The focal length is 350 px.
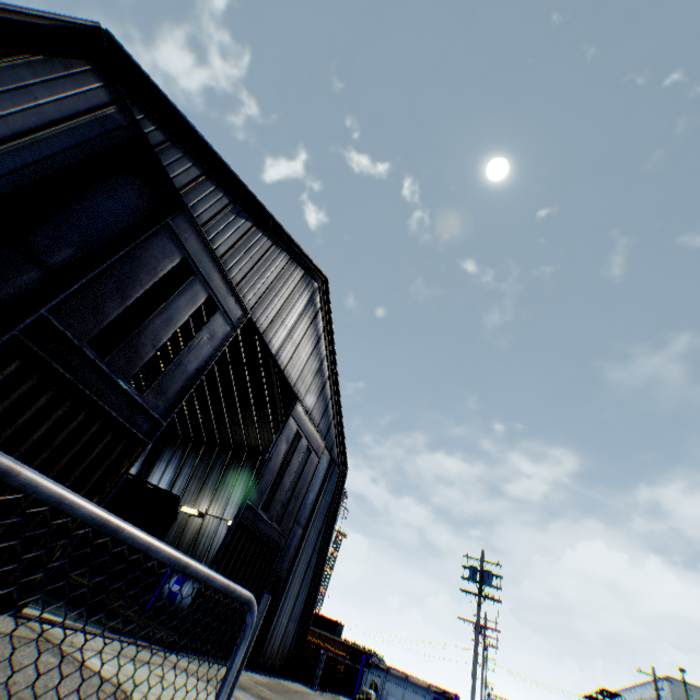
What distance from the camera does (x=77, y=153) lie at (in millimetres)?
8703

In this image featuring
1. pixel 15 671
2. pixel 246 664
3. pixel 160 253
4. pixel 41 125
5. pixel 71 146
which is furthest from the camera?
pixel 246 664

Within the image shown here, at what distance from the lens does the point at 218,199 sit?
12938 mm

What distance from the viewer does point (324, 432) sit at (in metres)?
21.4

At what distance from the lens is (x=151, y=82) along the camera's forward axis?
10.0m

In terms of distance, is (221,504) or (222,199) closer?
(222,199)

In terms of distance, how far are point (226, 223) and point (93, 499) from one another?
9.92 metres

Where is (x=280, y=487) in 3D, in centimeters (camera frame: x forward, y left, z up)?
(1703, 338, -668)

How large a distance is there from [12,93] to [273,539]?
17604 mm

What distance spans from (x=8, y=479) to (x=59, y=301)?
932 cm

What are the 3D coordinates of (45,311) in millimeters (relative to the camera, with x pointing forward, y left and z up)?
(8039, 6996, 892)

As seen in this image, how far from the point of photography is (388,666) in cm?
2612

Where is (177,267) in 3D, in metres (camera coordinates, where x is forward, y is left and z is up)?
(12.03, 5.92, 2.84)

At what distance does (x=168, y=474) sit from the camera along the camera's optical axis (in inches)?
1131

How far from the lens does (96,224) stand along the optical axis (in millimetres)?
9625

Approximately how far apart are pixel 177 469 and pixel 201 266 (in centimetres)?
2253

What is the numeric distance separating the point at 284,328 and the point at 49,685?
1351cm

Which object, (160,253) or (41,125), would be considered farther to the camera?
(160,253)

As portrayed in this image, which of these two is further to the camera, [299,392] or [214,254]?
[299,392]

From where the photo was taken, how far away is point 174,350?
27.3 metres

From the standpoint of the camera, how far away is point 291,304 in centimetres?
1758

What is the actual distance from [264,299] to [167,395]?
6128mm

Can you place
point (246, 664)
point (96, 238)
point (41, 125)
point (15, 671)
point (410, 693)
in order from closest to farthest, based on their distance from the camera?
1. point (15, 671)
2. point (41, 125)
3. point (96, 238)
4. point (246, 664)
5. point (410, 693)
